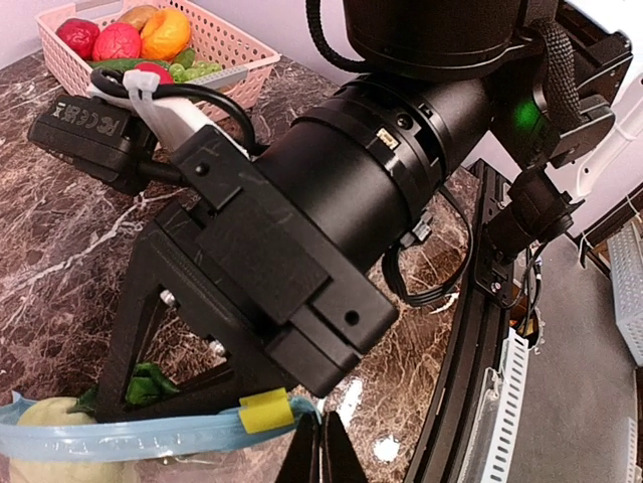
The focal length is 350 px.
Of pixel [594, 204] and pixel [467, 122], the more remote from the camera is pixel [594, 204].
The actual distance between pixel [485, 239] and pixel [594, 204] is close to 33.8 centimeters.
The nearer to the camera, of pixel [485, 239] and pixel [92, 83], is pixel [92, 83].
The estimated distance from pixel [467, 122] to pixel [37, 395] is 30.7 centimeters.
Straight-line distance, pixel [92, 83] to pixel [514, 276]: 50.1 centimeters.
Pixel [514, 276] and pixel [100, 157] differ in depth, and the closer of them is pixel [100, 157].
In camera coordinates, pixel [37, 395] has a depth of 17.7 centimeters.
